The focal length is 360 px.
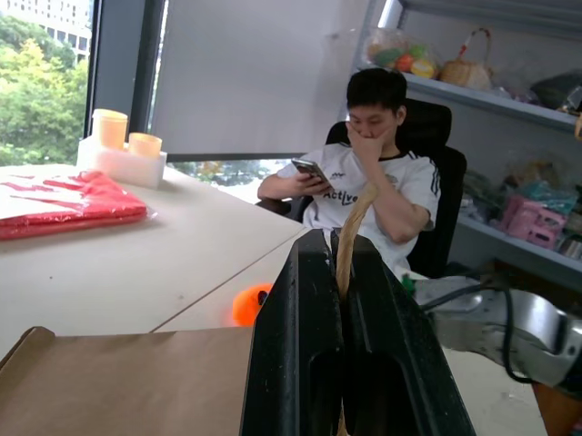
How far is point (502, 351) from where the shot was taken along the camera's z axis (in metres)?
0.308

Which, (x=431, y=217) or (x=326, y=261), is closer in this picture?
(x=326, y=261)

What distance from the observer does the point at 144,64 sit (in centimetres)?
99.6

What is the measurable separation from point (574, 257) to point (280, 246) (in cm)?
124.4

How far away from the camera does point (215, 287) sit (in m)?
0.451

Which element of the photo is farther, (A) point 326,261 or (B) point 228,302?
(B) point 228,302

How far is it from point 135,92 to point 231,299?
0.833 m

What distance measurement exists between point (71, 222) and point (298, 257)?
19.05 inches

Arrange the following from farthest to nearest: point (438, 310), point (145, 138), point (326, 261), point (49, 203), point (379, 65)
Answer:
1. point (379, 65)
2. point (145, 138)
3. point (49, 203)
4. point (438, 310)
5. point (326, 261)

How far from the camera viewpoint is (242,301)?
400mm

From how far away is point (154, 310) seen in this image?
37.8 centimetres

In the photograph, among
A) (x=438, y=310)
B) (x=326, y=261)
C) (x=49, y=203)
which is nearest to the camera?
(x=326, y=261)

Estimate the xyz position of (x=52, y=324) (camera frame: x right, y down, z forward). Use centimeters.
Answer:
(-21.1, 9.4, 31.2)

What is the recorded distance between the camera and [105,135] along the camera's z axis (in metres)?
0.666

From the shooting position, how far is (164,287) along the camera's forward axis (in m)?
0.421

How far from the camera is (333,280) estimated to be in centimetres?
6.9

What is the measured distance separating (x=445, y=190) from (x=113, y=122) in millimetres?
944

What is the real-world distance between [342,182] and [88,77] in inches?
32.69

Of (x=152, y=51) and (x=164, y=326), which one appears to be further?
(x=152, y=51)

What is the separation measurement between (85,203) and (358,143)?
0.705 m

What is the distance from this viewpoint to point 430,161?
1048 mm

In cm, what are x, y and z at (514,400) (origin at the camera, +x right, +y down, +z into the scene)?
(25.8, 21.1, 40.9)

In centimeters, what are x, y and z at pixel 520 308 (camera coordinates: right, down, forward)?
(19.6, 7.7, 30.3)
